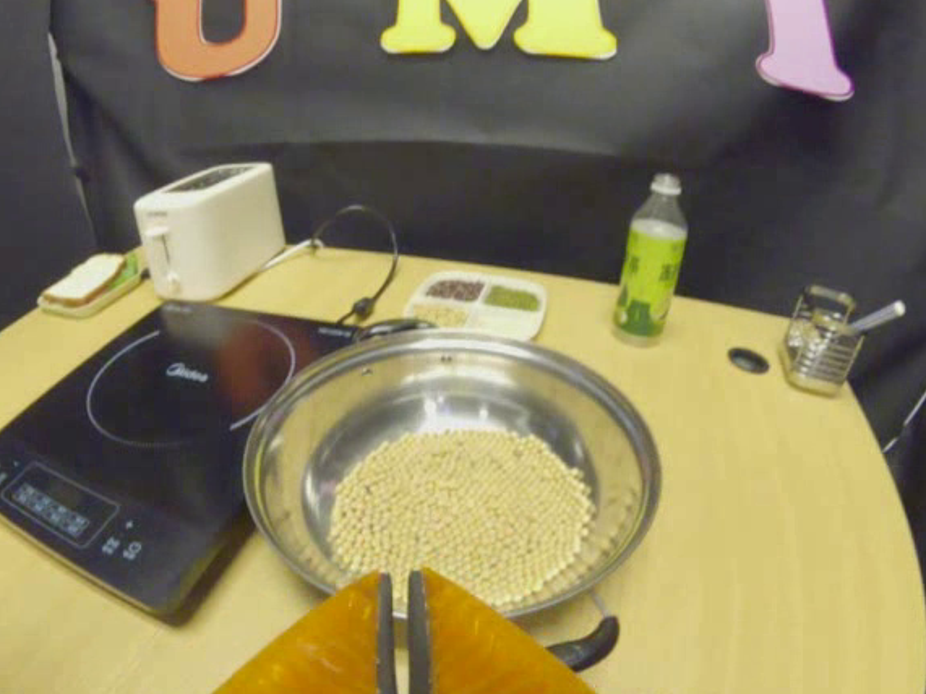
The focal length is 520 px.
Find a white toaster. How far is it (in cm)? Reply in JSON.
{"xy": [211, 231], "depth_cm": 62.5}
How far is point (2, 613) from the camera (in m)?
0.27
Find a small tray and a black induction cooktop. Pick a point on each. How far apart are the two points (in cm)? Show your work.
Small tray: at (492, 304), depth ≈ 62.3 cm
Black induction cooktop: at (109, 471), depth ≈ 34.0 cm
Offset in the image plane ≈ 37.9 cm
Depth offset = 62.3 - 34.0 = 28.3 cm
Straight-line distance = √(offset in the image plane² + depth offset²) = √(37.9² + 28.3²) = 47.3 cm
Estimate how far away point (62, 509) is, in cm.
30.3
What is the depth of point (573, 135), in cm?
67.0
